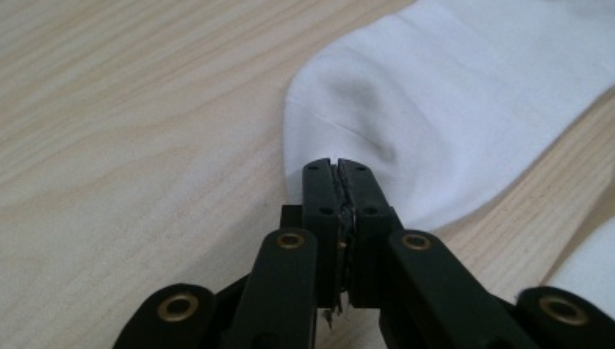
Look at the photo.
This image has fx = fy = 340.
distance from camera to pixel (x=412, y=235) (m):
0.071
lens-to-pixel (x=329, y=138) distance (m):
0.104
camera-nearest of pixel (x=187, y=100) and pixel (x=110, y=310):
pixel (x=110, y=310)
